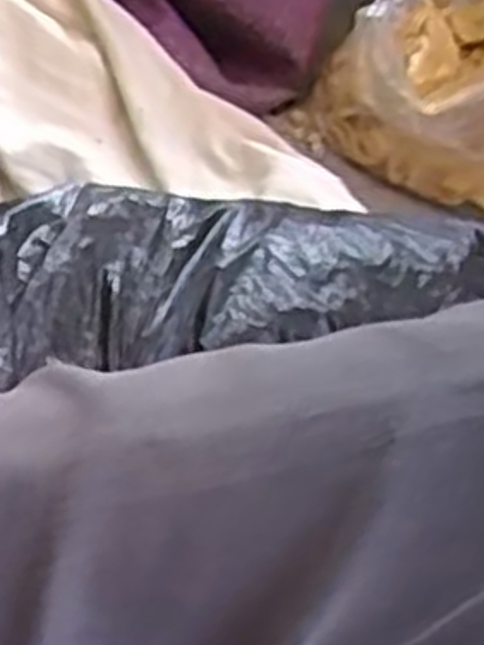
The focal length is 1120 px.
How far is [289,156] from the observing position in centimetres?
102.9

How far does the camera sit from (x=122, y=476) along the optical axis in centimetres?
34.1

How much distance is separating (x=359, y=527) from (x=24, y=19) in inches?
33.42

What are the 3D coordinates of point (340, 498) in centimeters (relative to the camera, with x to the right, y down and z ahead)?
(2.9, 5.2, 32.9)

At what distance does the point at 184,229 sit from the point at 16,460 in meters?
0.424

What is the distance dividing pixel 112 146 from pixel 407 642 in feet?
2.513

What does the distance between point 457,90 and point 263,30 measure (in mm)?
216

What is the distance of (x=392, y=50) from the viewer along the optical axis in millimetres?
1049

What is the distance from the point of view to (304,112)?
44.93 inches

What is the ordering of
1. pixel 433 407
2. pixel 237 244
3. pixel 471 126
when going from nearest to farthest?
pixel 433 407 < pixel 237 244 < pixel 471 126

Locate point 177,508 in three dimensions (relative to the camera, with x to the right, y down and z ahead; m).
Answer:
(-0.020, 0.057, 0.337)

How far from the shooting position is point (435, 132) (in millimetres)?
1036

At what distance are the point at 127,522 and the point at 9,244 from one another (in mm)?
420

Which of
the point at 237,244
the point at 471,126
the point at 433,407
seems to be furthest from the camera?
the point at 471,126

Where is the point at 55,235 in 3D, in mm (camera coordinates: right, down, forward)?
(-125, -57, 748)

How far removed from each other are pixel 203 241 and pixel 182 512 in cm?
43.2

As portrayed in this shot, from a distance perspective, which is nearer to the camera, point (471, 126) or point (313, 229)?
point (313, 229)

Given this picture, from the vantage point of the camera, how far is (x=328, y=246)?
2.426ft

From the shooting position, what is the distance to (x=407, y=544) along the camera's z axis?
325 mm

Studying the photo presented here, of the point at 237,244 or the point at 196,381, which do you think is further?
the point at 237,244

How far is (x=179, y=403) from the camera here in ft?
1.160

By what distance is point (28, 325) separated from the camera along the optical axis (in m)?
0.691
